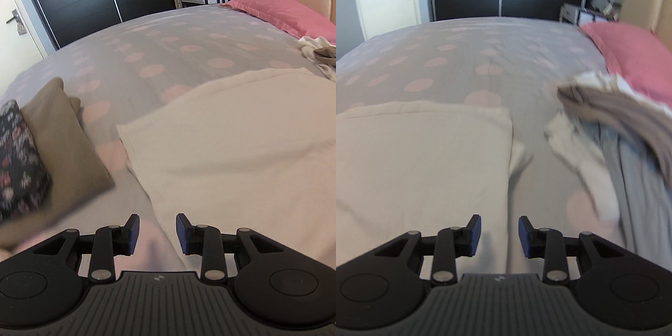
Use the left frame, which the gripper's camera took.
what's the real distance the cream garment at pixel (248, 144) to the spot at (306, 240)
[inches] Approximately 6.2in.
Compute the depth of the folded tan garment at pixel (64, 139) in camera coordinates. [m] The depth is 0.243m.
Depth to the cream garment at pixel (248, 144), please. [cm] 26.8cm.
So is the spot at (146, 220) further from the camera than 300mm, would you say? No.
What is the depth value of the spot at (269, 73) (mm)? It's about 375mm away.
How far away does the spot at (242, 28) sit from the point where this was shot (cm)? 62.2cm.
